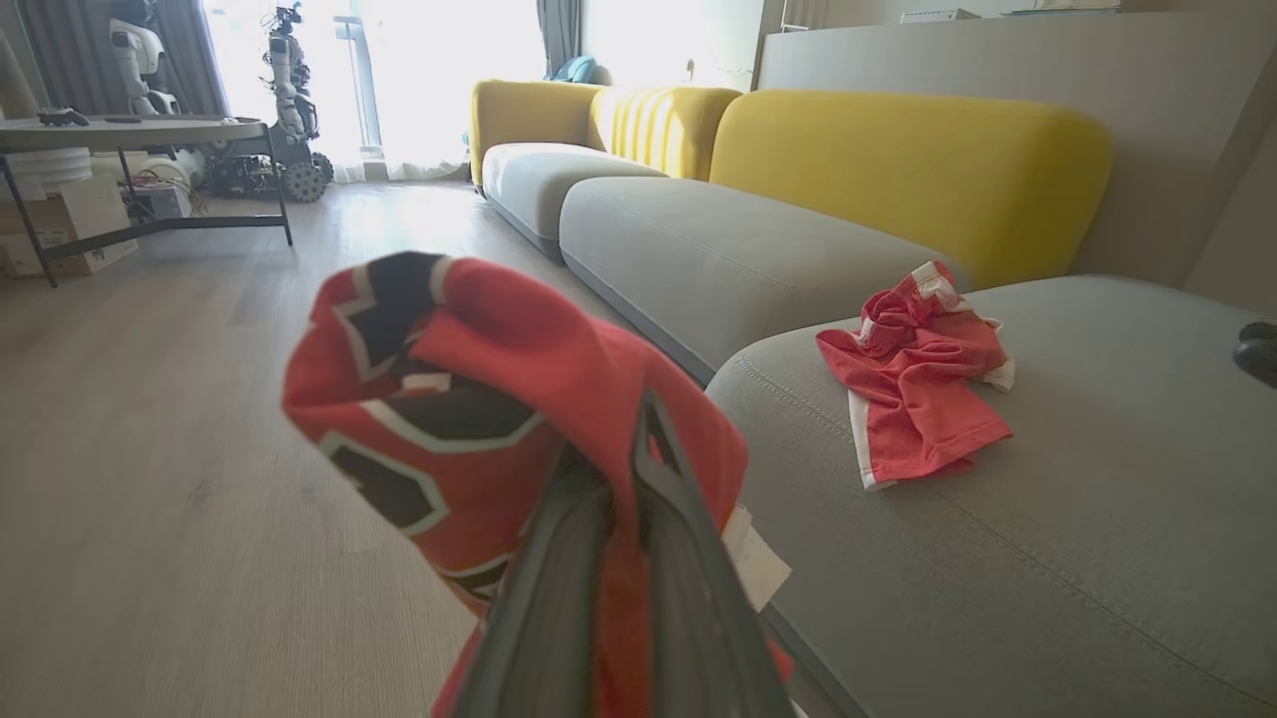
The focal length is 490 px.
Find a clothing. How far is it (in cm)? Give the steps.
Position in the image: (924, 347)
Endpoints: (849, 398), (1001, 348)
Span in the image = √((1001 - 849)² + (398 - 348)²) = 160 px
Real span ≈ 15.3 cm
Depth = focal length × real span / span in the image = 490 × 15.3 / 160 = 46.9 cm
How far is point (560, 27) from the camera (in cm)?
372.6
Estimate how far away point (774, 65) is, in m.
2.05
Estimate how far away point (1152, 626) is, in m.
0.30
